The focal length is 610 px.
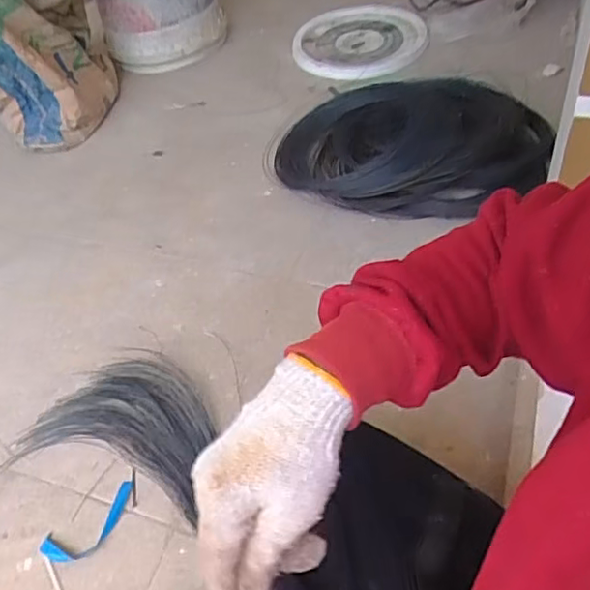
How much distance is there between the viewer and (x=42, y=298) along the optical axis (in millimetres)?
945

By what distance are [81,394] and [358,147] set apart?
62.2 centimetres

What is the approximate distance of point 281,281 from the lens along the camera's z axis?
0.933 meters

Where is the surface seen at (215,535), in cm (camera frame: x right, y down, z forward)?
(-4.3, 12.9, 33.7)

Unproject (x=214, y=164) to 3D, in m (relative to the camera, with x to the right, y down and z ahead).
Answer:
(-0.157, -0.253, 1.169)

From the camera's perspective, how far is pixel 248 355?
868 mm

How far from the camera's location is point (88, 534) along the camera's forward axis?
72.9 centimetres

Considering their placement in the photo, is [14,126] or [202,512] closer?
[202,512]

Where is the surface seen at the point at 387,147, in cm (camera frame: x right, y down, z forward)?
(15.6, -25.0, 102.4)

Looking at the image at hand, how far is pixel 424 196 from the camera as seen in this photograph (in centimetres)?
99.0

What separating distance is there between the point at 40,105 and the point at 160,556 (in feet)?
2.815

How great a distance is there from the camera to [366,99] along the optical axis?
1.147m

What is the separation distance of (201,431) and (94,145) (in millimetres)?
662

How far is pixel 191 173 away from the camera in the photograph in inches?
45.21

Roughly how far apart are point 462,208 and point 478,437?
1.307 feet

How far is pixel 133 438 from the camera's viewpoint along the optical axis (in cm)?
79.0

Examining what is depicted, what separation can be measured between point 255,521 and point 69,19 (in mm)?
1060

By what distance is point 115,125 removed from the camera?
47.29 inches

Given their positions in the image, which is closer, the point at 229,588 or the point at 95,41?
the point at 229,588

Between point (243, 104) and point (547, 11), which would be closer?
point (243, 104)

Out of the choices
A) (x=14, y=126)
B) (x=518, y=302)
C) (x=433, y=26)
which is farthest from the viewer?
(x=433, y=26)

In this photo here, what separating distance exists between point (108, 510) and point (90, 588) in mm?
85

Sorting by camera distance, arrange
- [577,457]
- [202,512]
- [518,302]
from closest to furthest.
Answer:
[577,457]
[202,512]
[518,302]
